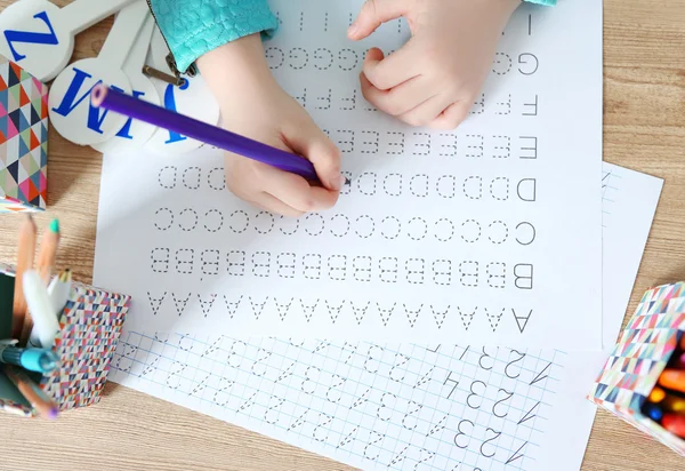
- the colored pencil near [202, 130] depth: 43.6 centimeters
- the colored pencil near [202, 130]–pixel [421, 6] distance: 18.3 centimeters
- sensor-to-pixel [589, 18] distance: 57.5 centimeters
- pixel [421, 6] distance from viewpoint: 55.3 centimeters
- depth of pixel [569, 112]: 57.1 centimeters
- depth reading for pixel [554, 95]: 57.3 centimeters
